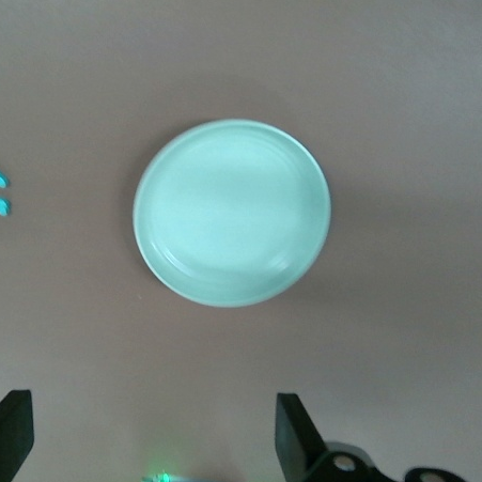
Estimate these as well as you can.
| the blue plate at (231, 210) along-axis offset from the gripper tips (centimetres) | 28 |
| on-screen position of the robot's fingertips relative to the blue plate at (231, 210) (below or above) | below |
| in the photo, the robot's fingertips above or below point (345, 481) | above |
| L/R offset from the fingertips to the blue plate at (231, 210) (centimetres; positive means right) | 6 |
